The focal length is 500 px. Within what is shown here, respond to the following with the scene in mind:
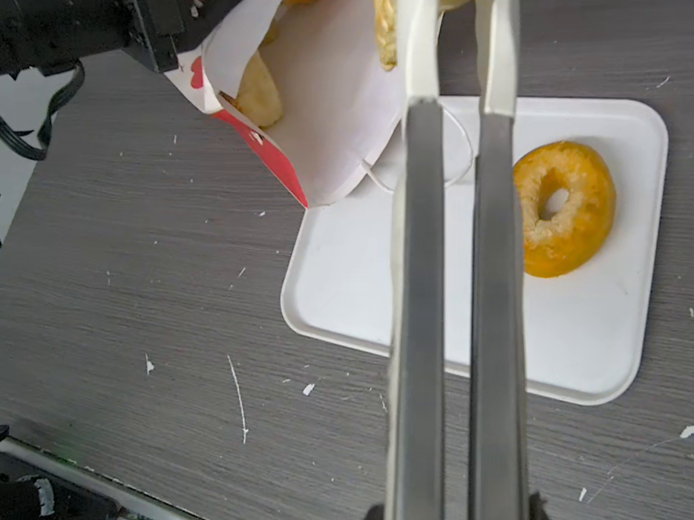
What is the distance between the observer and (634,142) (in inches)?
13.62

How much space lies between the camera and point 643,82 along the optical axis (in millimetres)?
357

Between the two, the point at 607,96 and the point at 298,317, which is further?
the point at 298,317

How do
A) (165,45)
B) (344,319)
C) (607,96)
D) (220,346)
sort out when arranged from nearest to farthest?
(165,45) → (607,96) → (344,319) → (220,346)

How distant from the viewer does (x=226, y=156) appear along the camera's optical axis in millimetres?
581

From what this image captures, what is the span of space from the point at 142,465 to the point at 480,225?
1.669ft

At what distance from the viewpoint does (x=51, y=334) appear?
0.641 meters

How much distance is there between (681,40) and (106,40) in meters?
0.401

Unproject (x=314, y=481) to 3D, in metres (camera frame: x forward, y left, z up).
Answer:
(0.420, 0.021, -0.166)

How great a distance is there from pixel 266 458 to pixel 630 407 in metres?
0.297

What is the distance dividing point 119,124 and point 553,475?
63.2 cm

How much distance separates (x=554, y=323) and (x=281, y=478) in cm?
25.3

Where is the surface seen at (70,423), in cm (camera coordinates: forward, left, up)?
(58.3, 26.8, -15.4)

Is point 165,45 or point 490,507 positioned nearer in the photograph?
point 490,507

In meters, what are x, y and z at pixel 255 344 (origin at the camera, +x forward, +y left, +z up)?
(0.489, 0.077, -0.072)

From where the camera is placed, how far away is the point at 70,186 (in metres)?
0.707

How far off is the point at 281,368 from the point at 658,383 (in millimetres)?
309

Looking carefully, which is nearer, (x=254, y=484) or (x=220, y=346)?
(x=254, y=484)

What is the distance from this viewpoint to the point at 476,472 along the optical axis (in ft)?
0.253

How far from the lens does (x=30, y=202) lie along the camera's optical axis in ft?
2.430

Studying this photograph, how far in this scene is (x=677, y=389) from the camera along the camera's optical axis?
0.294 m

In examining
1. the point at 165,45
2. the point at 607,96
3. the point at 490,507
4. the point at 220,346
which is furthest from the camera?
the point at 220,346

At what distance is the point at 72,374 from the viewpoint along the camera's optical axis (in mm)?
604
